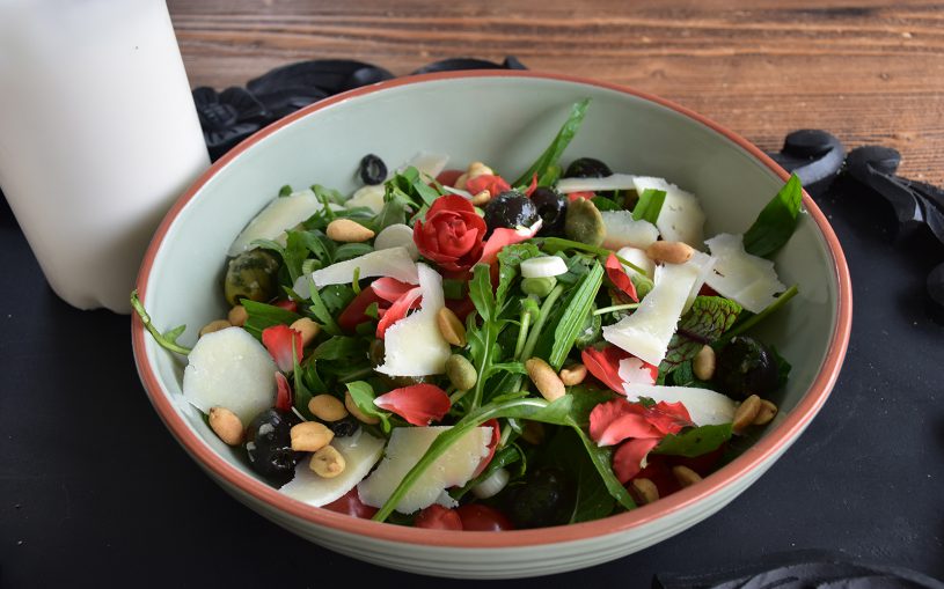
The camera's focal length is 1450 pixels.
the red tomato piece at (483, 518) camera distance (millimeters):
452
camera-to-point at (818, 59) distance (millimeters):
681
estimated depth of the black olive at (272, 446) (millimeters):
457
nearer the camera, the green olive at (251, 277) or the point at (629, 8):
green olive at (251, 277)
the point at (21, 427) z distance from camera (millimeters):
499
